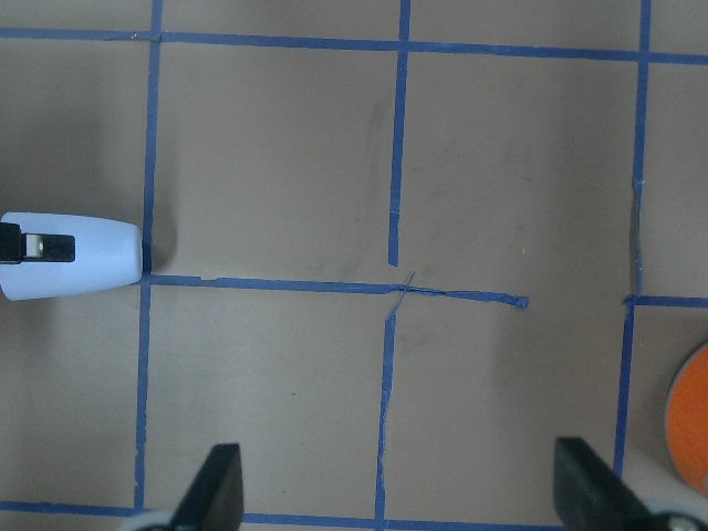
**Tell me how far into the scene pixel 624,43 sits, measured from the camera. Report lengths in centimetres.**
49.8 centimetres.

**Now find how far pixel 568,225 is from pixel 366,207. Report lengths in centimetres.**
19.9 centimetres.

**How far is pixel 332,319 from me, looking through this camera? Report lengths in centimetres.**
51.0 centimetres.

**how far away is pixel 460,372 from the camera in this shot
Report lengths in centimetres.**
51.2 centimetres.

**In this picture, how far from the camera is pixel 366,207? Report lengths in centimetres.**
50.5 centimetres.

